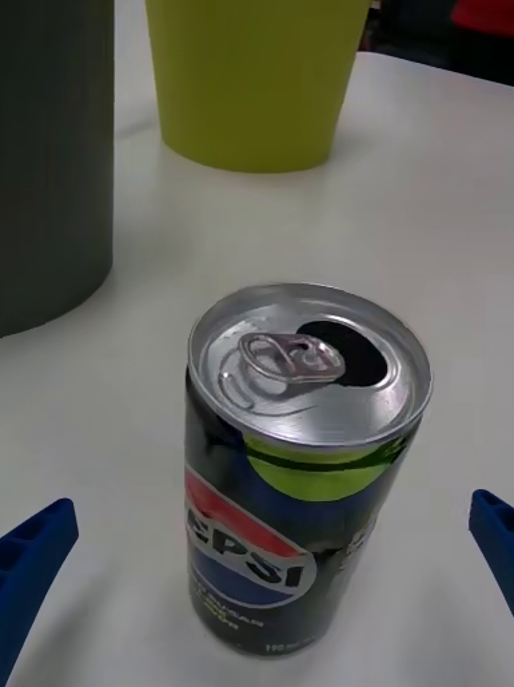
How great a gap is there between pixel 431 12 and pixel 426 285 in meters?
2.534

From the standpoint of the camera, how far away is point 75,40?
214mm

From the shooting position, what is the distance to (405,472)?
215 mm

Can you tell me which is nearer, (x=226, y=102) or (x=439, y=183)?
(x=226, y=102)

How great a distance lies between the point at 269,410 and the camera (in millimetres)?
100

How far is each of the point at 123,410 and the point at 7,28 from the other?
0.148 m

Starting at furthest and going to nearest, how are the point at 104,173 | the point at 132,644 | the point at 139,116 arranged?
1. the point at 139,116
2. the point at 104,173
3. the point at 132,644

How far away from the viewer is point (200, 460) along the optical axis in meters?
0.113

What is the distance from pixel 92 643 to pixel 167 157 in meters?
0.380

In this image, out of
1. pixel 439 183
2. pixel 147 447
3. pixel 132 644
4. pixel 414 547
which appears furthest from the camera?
pixel 439 183

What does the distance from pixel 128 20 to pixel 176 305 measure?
2.453 feet

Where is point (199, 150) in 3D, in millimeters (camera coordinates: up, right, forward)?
(157, -46, 434)

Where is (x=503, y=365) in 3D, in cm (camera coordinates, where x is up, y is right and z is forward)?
(-1.2, 13.2, 27.4)

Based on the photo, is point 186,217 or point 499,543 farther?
point 186,217

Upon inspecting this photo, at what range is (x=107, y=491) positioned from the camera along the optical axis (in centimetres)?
19.8

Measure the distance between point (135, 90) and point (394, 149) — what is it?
28.4 centimetres

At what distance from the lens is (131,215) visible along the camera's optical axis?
363 millimetres

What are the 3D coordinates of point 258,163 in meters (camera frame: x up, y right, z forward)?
(0.146, 0.001, 0.431)

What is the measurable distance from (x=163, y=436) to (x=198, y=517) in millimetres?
95

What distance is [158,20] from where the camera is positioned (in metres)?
0.396

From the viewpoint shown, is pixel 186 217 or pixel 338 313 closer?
pixel 338 313

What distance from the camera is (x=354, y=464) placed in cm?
9.8

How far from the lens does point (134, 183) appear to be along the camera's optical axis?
15.81 inches
